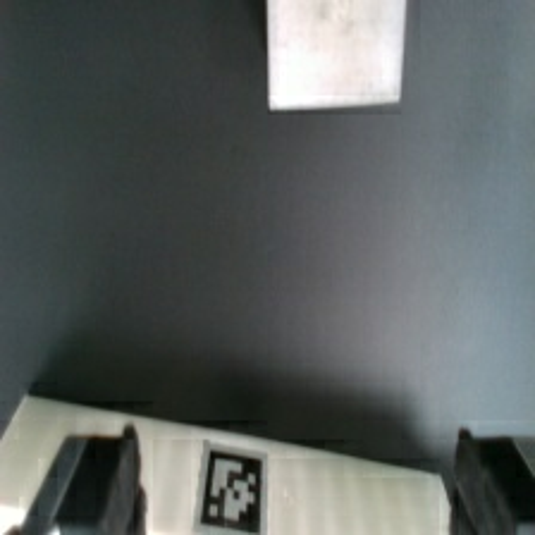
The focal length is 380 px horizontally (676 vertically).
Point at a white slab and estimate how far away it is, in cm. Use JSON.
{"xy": [321, 53], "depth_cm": 8.5}
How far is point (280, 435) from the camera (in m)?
0.15
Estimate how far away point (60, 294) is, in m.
0.13
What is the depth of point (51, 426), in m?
0.14
